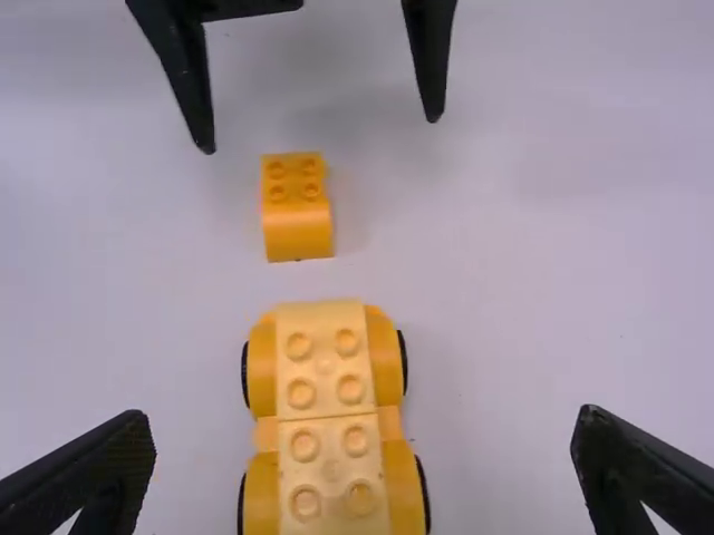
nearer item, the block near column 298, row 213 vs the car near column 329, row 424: the car
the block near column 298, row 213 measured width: 0.03 metres
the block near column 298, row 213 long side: 0.05 metres
